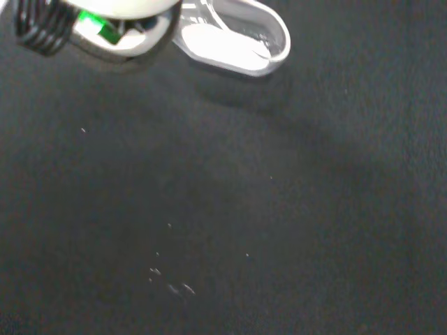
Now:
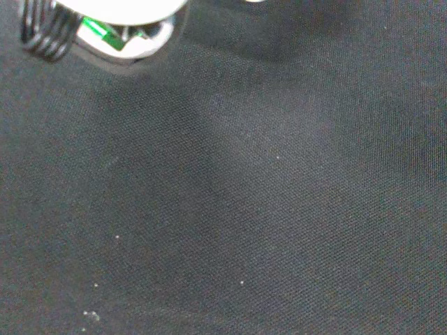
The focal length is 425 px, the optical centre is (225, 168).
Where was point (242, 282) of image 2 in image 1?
[248, 256]
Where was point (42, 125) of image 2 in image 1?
[121, 155]
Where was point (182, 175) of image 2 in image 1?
[209, 188]
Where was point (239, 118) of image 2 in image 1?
[246, 151]
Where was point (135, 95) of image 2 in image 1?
[178, 136]
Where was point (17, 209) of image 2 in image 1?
[108, 207]
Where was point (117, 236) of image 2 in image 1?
[169, 226]
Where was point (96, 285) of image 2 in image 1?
[157, 255]
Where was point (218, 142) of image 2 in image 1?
[232, 166]
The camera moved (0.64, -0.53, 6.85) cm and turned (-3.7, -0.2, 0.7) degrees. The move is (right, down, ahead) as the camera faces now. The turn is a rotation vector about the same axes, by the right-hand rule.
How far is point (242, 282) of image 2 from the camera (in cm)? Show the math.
Same point in image 1: (248, 256)
Lens distortion: small
With the camera's turn undone = (248, 256) rotated by (3.7, 0.2, -0.7) degrees = (250, 227)
Shift in y = 227 - 282 = -55 px
Pixels from centre = 227 - 168 = 59 px
Depth = (focal length * move down - pixels from centre * move ahead) / shift = (425 * (-0.53) - 59 * 6.85) / (-55) = (-225.25 - 404.15) / (-55) = -629.4 / (-55) = 11.4 cm
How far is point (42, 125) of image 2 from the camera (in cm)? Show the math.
Same point in image 1: (121, 155)
Lens distortion: small
With the camera's turn undone = (121, 155) rotated by (3.7, 0.2, -0.7) degrees = (122, 129)
Shift in x = 122 - 42 = 80 px
Pixels from centre = 122 - 225 = -103 px
Depth = (focal length * move right - pixels from centre * move ahead) / shift = (425 * 0.64 - (-103) * 6.85) / 80 = (272 - (-705.55)) / 80 = 977.55 / 80 = 12.2 cm
